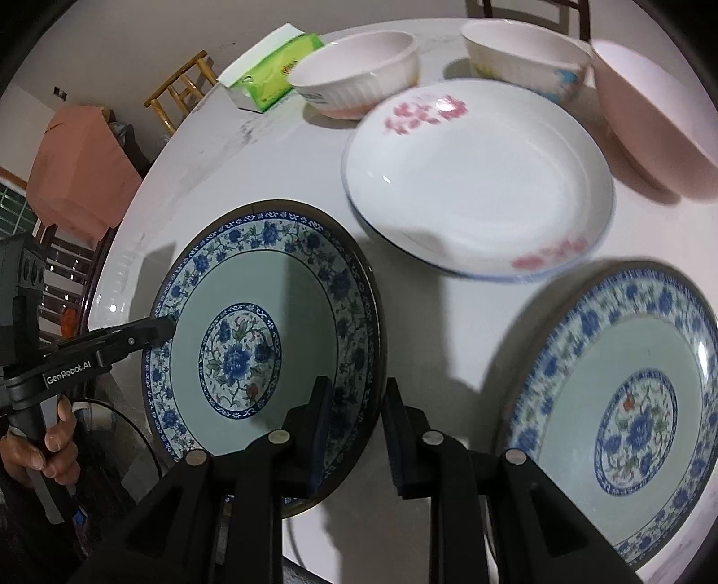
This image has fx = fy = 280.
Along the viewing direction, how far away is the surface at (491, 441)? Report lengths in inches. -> approximately 4.6 inches
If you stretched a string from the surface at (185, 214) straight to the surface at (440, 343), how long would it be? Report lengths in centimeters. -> approximately 31.2 centimeters
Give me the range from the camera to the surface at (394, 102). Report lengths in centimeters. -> approximately 16.0 centimeters
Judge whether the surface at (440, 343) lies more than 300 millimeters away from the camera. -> no
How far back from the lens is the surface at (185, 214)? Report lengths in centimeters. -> approximately 27.3 centimeters
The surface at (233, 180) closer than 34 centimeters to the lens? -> yes
